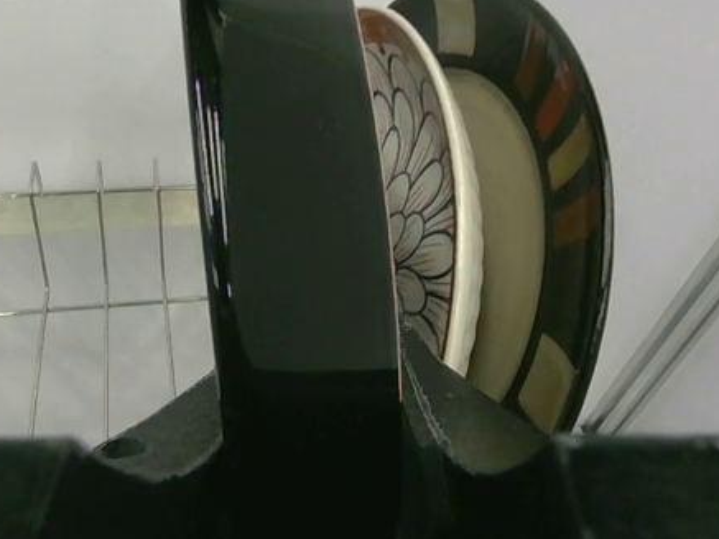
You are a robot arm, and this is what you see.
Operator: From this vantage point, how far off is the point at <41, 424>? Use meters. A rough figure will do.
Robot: It's about 0.54 m away.
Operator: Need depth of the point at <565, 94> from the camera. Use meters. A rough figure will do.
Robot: Around 0.18 m.
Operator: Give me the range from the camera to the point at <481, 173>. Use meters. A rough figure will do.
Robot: I'd say 0.22 m.
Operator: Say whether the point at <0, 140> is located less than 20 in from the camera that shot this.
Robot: yes
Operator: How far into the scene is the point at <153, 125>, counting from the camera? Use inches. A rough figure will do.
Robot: About 14 in.
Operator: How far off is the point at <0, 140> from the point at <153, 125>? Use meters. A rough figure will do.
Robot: Estimated: 0.08 m.
